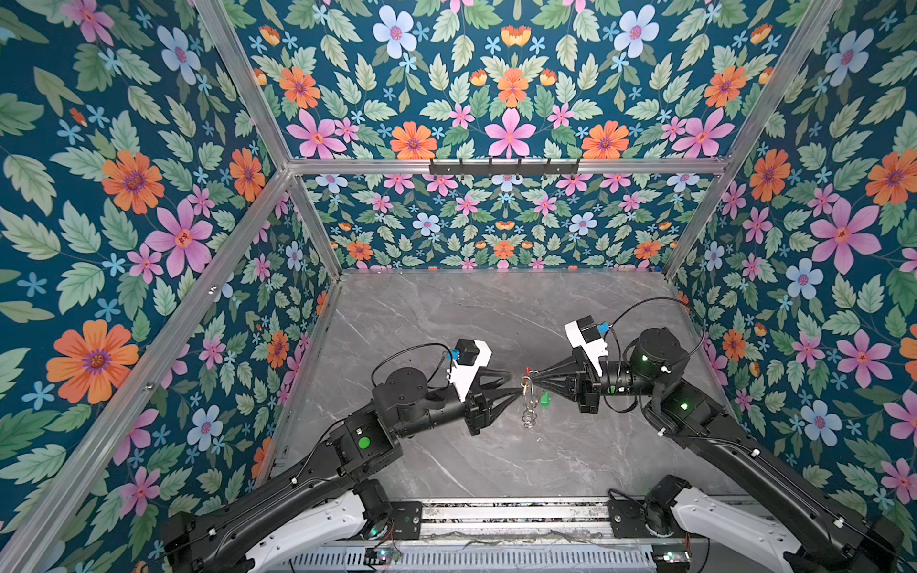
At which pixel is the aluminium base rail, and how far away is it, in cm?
(565, 519), 77.1 cm
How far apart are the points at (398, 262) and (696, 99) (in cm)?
97.3
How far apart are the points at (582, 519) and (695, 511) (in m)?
0.25
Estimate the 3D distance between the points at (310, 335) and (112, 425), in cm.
62.7
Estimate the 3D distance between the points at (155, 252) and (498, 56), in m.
0.76
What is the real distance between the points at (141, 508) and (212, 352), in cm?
28.4
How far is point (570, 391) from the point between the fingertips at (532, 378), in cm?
6.6
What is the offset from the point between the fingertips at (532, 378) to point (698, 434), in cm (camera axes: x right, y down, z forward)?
21.8, 5.6, -10.4
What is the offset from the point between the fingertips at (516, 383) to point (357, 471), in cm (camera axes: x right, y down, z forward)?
-22.9, 9.5, -11.3
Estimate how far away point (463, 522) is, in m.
0.76
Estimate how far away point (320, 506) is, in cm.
59.3
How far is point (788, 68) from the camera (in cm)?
76.2
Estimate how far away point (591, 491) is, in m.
0.80
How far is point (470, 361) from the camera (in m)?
0.52
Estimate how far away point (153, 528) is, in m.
0.59
